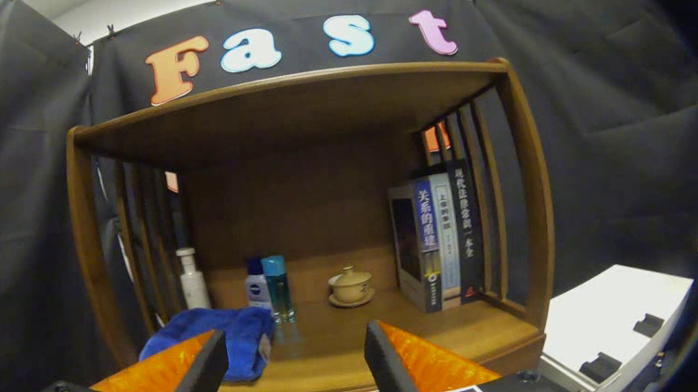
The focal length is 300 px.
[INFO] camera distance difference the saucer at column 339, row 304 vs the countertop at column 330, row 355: 19 centimetres
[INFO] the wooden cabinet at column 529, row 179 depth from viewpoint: 33 centimetres
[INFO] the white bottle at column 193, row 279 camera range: 49 centimetres
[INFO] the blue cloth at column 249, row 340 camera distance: 34 centimetres
